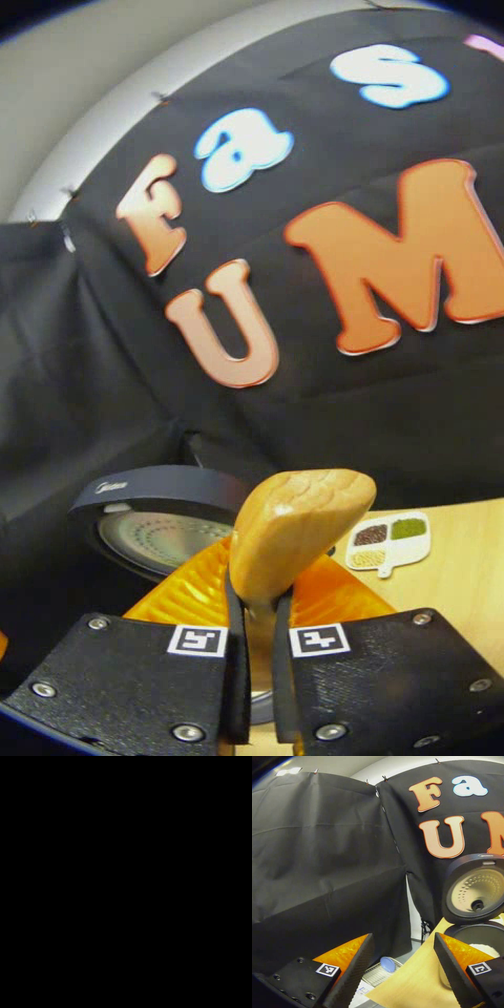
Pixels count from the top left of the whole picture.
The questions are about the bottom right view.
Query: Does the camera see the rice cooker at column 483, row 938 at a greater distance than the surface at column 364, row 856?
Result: No
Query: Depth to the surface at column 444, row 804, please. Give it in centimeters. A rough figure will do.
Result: 64 cm
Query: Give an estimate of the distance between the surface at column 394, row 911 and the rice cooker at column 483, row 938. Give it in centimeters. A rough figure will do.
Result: 74 cm
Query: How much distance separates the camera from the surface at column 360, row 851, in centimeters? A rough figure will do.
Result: 78 cm
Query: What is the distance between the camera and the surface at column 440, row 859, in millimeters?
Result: 828 mm
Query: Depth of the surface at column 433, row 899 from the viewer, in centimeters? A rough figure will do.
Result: 104 cm
